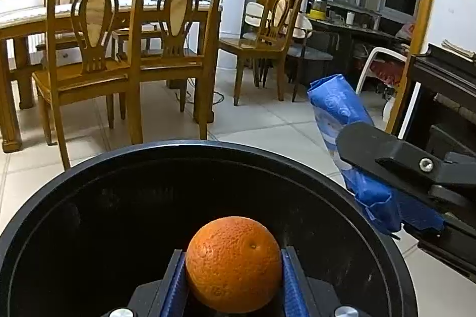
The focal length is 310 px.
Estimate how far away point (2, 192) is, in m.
1.320
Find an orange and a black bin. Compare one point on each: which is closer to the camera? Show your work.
Orange: pixel (234, 264), depth ≈ 10.9 cm
Black bin: pixel (102, 230), depth ≈ 27.1 cm
Comparison: 10.9 < 27.1
Answer: orange
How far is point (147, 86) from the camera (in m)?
2.672
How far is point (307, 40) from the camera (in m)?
2.812
